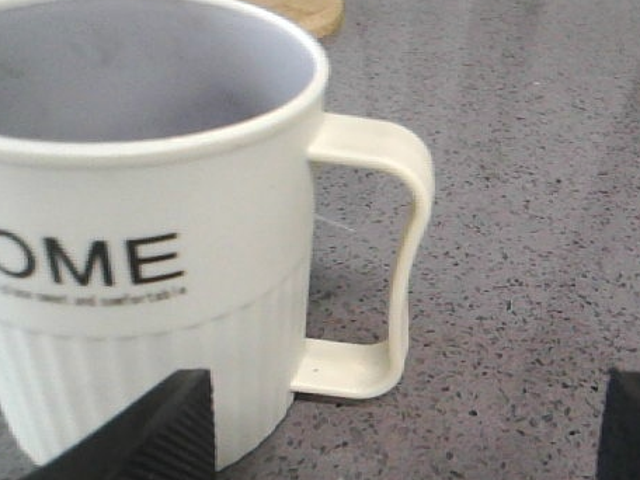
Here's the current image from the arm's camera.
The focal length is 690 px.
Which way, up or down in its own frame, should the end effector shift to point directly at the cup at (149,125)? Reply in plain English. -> In the tool frame, the vertical direction toward the cup at (149,125) is up.
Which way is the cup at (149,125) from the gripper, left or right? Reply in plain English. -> For alignment with the cup at (149,125), the direction of travel is left.
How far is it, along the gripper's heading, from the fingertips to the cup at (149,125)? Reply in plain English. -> For the fingertips to be even with the cup at (149,125), the arm must advance 3.6in.
